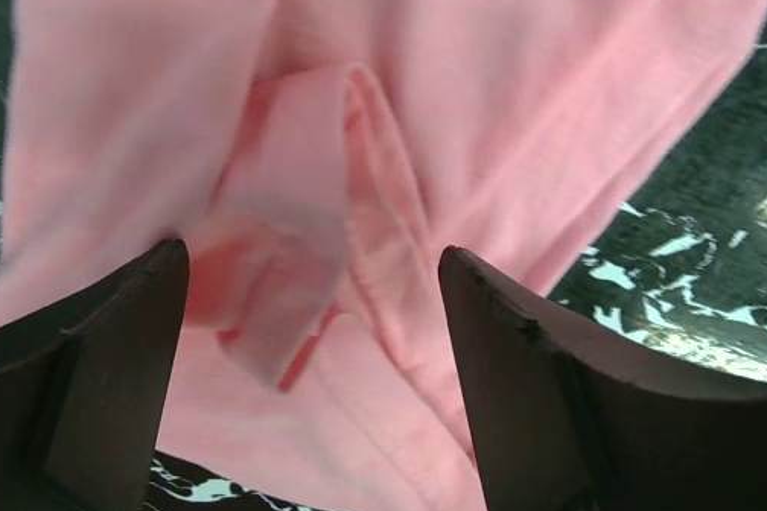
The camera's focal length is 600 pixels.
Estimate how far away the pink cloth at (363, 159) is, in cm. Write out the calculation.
Actual span ≈ 18.2 cm
Endpoints: (8, 141), (648, 174)
Apparent span = sqrt((648 - 8)^2 + (174 - 141)^2) = 641 px
Depth = focal length * actual span / apparent span = 600 * 18.2 / 641 = 17.0 cm
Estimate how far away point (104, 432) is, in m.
0.093
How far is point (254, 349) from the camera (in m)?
0.155
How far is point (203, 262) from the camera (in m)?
0.160
